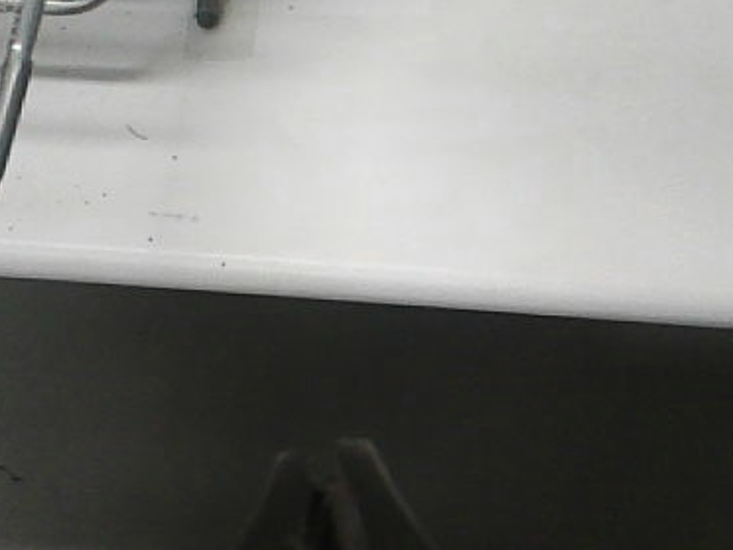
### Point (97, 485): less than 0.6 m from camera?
No.

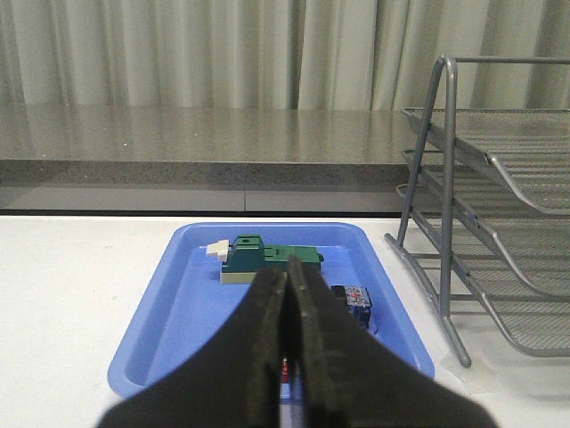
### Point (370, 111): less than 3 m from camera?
Yes.

